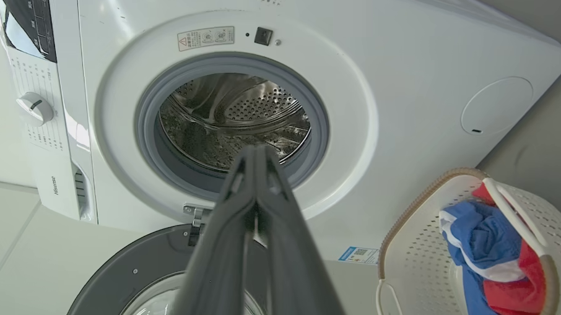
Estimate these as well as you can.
> Depth ordering question: the door near (137, 265) in front of the spot at (93, 93) relative to the camera? Write 1 for yes and 0 for no.
0
> What's the z-distance of the hinge near (195, 216) from the camera? Tell me briefly.
The camera is 0.657 m from the hinge near (195, 216).
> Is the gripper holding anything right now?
No, nothing
> What is the distance between the hinge near (195, 216) and the spot at (407, 122), measured point to point? Tell me briefly.
approx 0.454 m
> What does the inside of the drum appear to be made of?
It looks like shiny perforated metal.
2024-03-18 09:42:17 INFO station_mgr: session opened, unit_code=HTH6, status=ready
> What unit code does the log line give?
HTH6
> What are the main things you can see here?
Washing machine, basket, clothes or cloths, gripper
> Which of the spot at (407, 122) and the spot at (184, 221) is at the greater distance from the camera? Tell me briefly.
The spot at (184, 221) is further away.
